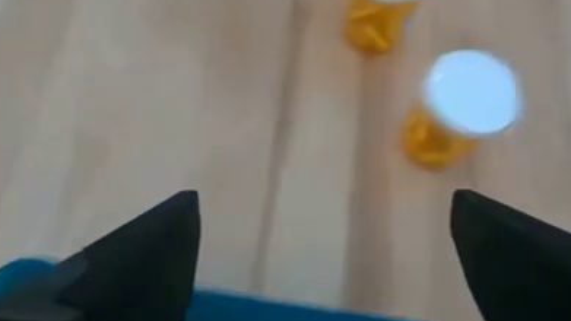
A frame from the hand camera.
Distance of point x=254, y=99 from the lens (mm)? 286 millimetres
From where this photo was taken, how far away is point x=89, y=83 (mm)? 282 millimetres
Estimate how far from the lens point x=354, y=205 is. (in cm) 26.9 centimetres
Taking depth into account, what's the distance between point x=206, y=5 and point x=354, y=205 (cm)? 16.1 centimetres
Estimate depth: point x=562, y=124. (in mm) 297 millimetres
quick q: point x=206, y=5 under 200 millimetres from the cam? no
